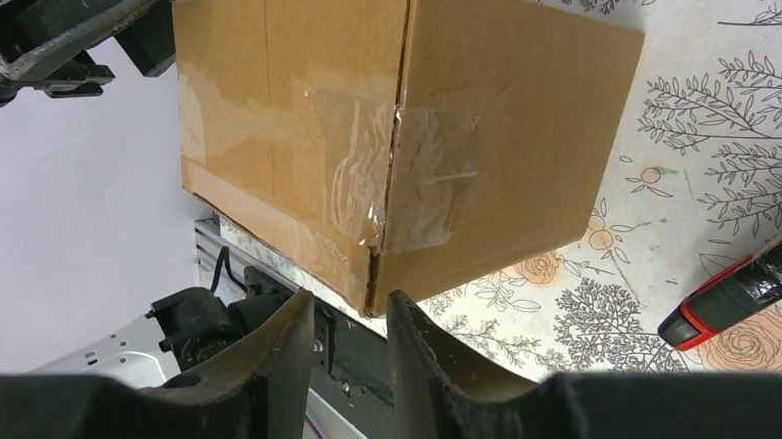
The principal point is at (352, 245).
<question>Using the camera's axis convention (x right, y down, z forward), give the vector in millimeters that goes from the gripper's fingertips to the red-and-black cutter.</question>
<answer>(153, -1, 20)</answer>
